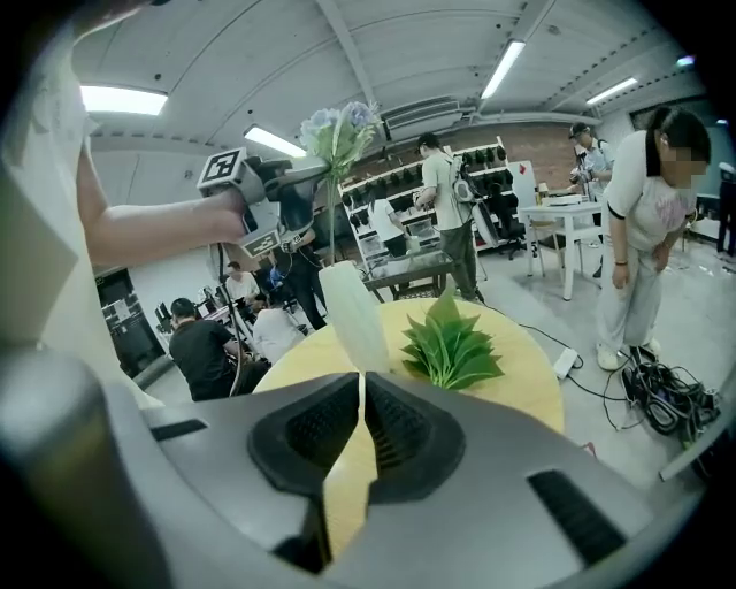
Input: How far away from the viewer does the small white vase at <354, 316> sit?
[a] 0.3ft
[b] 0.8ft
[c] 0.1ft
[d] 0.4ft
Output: b
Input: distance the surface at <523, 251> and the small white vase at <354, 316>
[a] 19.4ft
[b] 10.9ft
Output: b
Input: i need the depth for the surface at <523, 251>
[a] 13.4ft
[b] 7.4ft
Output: b
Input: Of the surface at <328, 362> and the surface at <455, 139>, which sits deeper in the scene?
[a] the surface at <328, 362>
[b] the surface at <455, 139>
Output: b
